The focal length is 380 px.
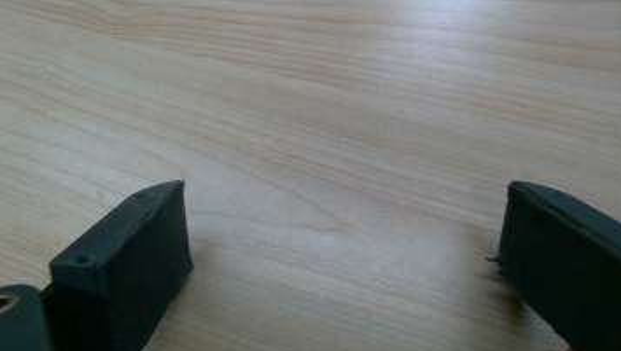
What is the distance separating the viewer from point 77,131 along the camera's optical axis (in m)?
0.13

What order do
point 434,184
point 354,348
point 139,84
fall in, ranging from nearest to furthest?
1. point 354,348
2. point 434,184
3. point 139,84

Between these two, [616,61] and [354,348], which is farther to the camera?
[616,61]

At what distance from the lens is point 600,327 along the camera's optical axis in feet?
0.21

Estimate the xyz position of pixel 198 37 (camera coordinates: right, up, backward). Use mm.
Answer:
(-43, 54, -148)

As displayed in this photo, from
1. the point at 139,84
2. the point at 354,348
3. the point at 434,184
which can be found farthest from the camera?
the point at 139,84

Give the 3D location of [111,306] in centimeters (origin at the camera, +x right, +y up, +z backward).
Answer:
(-3.2, -2.1, -6.1)

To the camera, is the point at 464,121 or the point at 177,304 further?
the point at 464,121

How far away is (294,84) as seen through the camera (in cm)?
13.5

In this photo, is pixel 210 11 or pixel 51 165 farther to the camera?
pixel 210 11

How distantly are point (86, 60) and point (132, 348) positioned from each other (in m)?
0.12

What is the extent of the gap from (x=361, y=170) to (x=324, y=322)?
0.05 m

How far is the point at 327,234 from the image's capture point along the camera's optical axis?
0.11 m

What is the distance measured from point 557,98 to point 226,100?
0.378 feet

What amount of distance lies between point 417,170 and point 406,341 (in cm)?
5.0

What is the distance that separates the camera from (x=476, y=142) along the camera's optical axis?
12.3 centimetres

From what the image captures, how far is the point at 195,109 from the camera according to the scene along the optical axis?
0.428 feet

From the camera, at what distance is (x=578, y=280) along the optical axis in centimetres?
6.7

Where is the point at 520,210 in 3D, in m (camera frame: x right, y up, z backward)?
(0.045, -0.008, -0.081)

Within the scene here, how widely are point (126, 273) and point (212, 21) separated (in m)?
0.12

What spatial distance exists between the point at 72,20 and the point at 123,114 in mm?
59

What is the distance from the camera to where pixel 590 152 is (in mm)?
120

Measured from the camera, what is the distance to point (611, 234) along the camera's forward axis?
64mm
